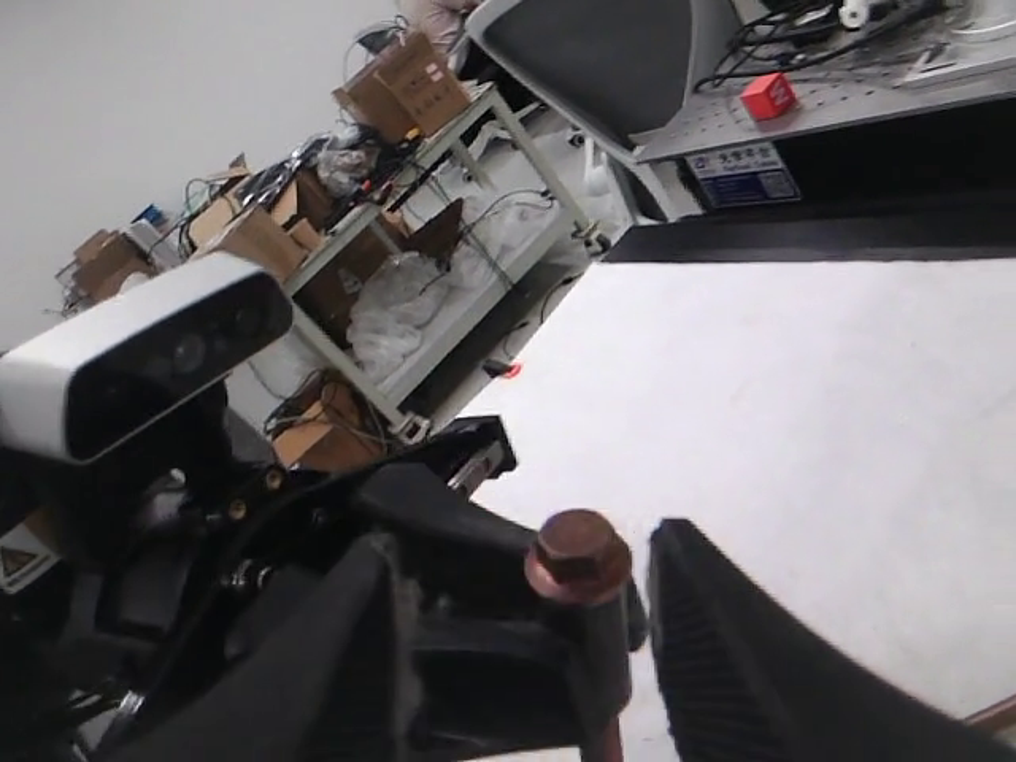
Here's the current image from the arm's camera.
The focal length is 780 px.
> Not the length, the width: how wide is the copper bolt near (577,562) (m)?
0.019 m, roughly.
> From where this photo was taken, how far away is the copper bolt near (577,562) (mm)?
It's about 152 mm away.
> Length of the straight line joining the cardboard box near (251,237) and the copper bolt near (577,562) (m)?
It comes to 2.622 m.
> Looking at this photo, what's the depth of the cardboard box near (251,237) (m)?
2.586 m.
